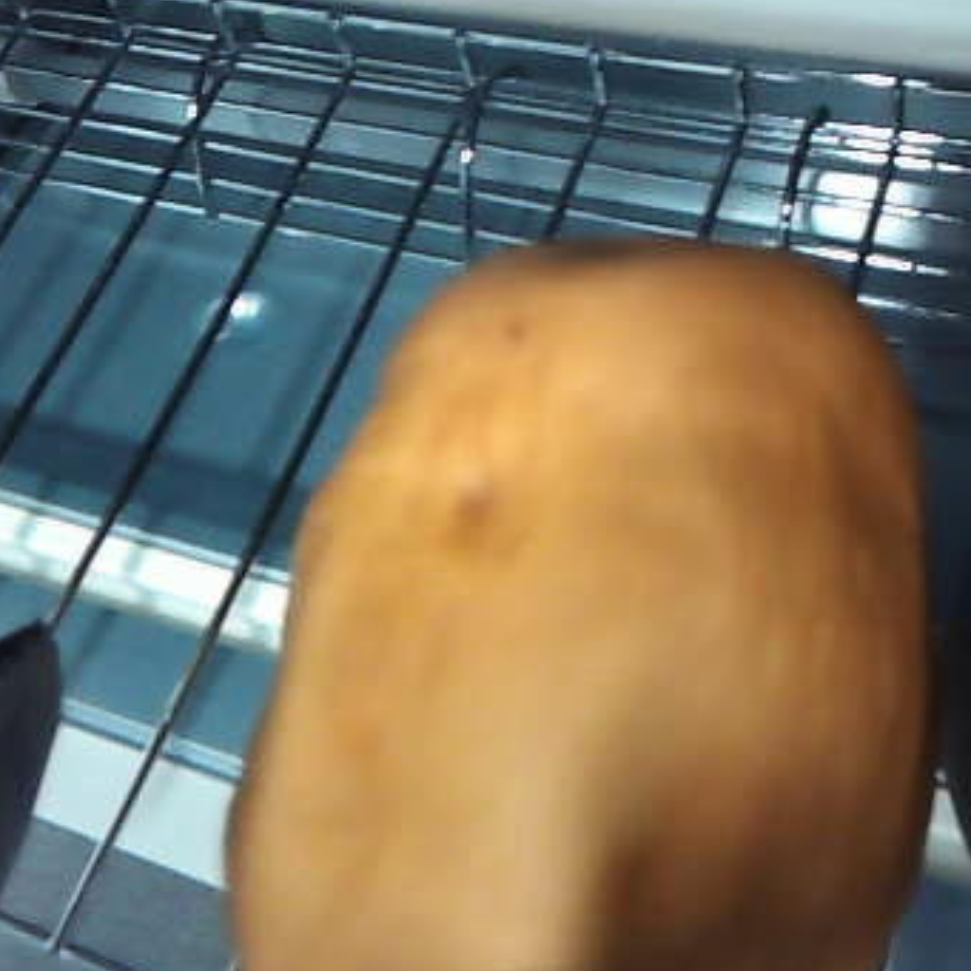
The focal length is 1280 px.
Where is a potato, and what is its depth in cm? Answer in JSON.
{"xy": [607, 642], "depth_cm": 8.9}
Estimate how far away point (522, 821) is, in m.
0.083
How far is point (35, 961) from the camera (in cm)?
22.1
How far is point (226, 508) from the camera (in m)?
0.235
